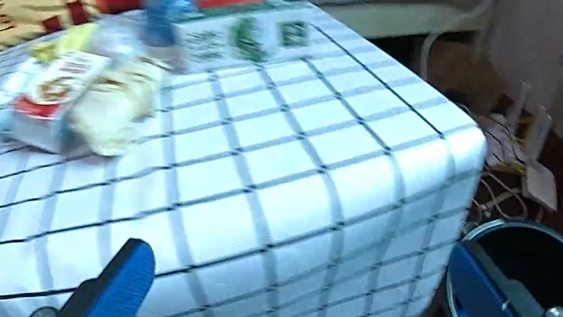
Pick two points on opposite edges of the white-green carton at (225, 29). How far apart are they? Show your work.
Actual size ~ 12.9 cm
Endpoints: (174, 36), (310, 18)
Size in pixels = sqrt((310 - 174)**2 + (36 - 18)**2) = 137 px
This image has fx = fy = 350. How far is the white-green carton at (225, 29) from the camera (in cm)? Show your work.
Distance from the camera = focal length * actual size / size in pixels = 350 * 12.9 / 137 = 33.0 cm
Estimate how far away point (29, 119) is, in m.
0.22
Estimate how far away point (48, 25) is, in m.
0.52
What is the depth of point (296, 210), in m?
0.20
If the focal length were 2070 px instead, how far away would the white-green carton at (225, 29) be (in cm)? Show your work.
Distance from the camera = focal length * actual size / size in pixels = 2070 * 12.9 / 137 = 194.9 cm
